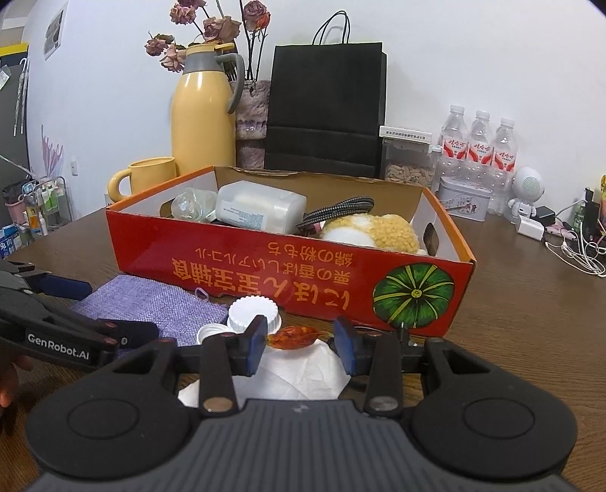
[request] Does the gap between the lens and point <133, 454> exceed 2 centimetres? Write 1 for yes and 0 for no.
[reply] 1
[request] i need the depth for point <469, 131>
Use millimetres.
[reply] about 512 millimetres
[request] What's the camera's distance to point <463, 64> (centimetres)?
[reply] about 46.1 centimetres
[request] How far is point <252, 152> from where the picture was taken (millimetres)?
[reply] about 640 millimetres
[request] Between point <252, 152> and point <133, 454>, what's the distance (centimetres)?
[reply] about 67.3 centimetres
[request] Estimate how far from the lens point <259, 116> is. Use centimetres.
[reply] about 59.5 centimetres
